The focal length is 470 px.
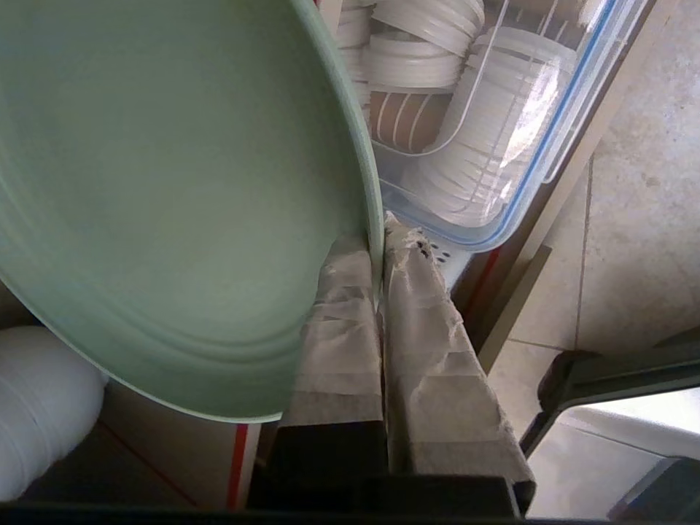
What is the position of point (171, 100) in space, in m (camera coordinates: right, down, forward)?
(-0.061, -0.055, 0.159)

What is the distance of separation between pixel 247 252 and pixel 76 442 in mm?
297

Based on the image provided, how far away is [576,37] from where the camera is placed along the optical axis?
0.293m

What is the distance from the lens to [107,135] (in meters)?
0.179

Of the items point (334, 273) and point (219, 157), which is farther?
point (219, 157)

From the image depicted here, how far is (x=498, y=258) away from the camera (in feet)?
2.011

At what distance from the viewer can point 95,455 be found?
1.621ft

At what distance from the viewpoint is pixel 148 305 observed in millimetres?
208

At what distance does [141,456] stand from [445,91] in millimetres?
433

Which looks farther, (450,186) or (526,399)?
(526,399)

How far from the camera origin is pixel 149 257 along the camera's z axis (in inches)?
7.97

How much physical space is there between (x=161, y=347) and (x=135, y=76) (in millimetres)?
113

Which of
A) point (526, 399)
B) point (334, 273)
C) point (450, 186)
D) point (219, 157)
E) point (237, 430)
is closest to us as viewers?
point (334, 273)

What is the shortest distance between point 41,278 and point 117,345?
0.044 m

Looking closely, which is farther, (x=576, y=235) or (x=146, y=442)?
(x=576, y=235)

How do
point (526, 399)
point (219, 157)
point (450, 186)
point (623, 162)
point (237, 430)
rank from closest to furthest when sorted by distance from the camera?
point (219, 157), point (237, 430), point (450, 186), point (623, 162), point (526, 399)

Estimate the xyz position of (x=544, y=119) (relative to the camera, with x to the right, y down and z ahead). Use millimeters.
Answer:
(133, -98, 323)

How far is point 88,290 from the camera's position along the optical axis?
20.7cm

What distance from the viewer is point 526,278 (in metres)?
0.528

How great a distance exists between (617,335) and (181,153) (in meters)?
0.681

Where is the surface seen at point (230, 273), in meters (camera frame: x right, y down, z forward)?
(-0.049, 0.005, 0.190)

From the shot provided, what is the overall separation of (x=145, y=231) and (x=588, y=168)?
0.574m

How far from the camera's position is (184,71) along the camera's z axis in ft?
0.488
